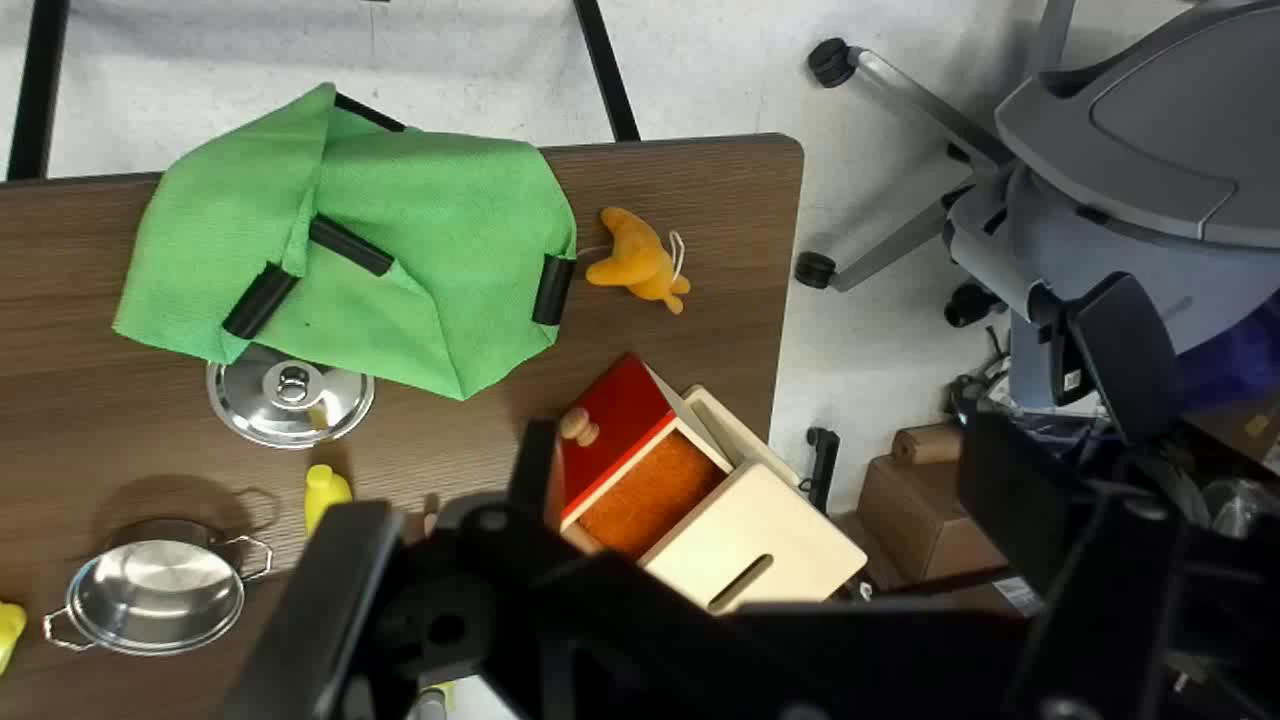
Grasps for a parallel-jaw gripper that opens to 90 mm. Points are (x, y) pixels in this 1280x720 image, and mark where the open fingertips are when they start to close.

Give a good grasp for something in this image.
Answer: [[624, 301], [671, 221]]

